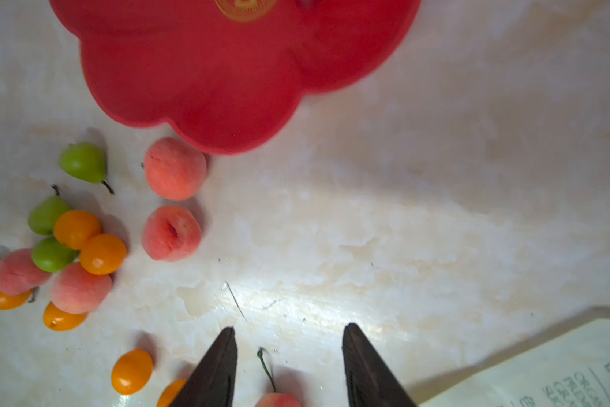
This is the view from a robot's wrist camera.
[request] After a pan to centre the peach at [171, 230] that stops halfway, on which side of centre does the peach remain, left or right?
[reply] Left.
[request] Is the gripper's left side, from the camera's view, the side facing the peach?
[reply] Yes.
